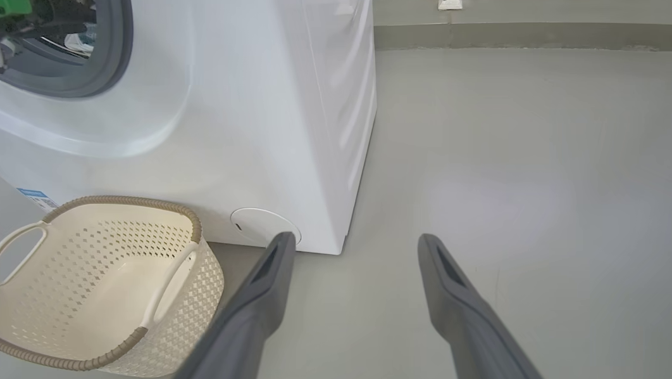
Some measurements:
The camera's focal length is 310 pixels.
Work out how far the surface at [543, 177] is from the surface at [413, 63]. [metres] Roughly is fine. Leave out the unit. 0.47
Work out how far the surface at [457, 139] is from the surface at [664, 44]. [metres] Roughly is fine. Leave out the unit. 0.66
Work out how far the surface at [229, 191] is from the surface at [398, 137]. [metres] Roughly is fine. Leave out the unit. 0.39
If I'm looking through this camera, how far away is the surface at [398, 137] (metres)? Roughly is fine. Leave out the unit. 0.65
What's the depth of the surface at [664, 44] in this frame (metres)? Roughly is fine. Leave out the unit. 0.72
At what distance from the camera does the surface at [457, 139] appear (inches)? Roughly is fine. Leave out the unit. 24
